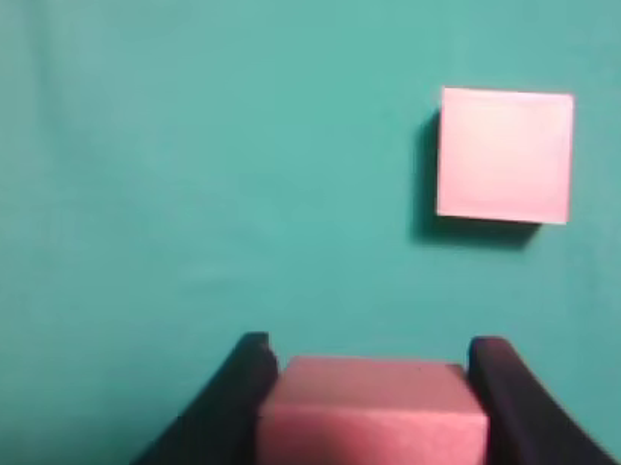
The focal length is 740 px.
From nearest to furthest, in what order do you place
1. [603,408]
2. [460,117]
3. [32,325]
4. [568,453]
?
[568,453]
[460,117]
[603,408]
[32,325]

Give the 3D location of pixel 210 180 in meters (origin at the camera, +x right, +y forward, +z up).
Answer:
(-0.028, 0.211, 0.015)

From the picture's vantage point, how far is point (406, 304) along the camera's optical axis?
20.5 cm

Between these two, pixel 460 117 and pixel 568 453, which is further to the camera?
pixel 460 117

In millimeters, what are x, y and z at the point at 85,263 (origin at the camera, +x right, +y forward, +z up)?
(-63, 220, -8)

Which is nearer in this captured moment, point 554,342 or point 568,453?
point 568,453

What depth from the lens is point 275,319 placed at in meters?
0.212

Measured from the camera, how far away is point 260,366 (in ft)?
0.350

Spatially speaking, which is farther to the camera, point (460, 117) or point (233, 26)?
point (233, 26)

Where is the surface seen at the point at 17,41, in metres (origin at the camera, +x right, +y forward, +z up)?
(-0.082, 0.216, 0.054)

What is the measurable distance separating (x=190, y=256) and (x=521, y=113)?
10.1 cm

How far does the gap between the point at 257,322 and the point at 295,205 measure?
1.36 inches

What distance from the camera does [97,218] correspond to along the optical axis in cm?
21.8

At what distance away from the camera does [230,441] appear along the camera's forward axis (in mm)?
89

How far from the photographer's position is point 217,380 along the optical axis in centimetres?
10.2

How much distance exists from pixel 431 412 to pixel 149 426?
5.51 inches

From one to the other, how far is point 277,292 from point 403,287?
0.115 feet

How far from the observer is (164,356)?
0.718 ft

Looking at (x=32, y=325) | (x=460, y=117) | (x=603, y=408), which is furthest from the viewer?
(x=32, y=325)

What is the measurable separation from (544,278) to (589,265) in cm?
1.3

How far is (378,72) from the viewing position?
200 mm

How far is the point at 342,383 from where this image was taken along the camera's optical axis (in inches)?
4.43
